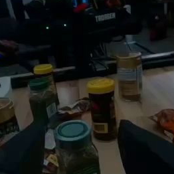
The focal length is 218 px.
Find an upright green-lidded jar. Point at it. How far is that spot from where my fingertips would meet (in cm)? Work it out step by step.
Where the fingertips would meet: at (84, 128), depth ≈ 10.9 cm
Upright green-lidded jar: at (76, 164), depth ≈ 23.5 cm
Forward = object depth − fingertip depth = 23.5 − 10.9 = 12.6 cm
Right of the fingertips ≈ 0.4 cm
Down from the fingertips ≈ 6.0 cm
Total distance = √(forward² + right² + down²) = √(12.6² + 0.4² + 6.0²) = 14.0 cm
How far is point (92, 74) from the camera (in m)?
0.755
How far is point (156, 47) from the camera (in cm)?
379.1
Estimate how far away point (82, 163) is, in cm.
23.7
